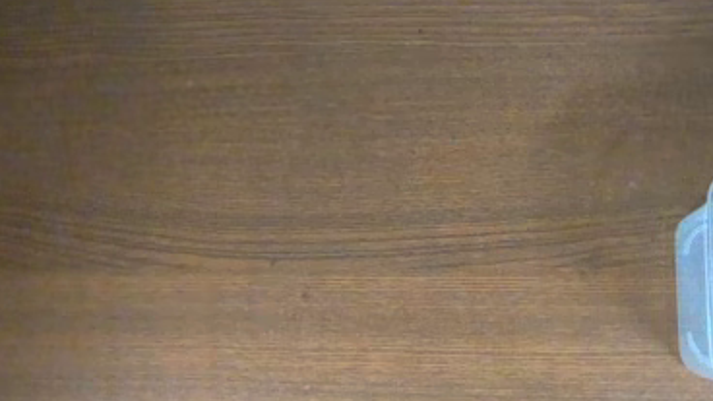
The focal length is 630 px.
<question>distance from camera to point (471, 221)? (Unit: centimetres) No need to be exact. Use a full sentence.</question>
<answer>Point (471, 221) has a depth from the camera of 46 centimetres.</answer>
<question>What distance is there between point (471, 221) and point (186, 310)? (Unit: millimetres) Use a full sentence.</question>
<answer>The actual distance between point (471, 221) and point (186, 310) is close to 224 millimetres.</answer>
